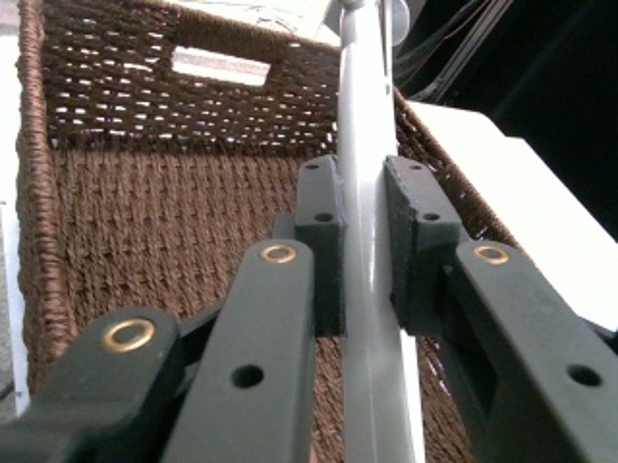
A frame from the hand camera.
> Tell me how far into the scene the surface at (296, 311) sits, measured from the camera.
2.6 inches.
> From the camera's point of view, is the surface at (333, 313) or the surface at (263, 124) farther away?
The surface at (263, 124).
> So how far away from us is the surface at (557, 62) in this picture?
53.8 inches.
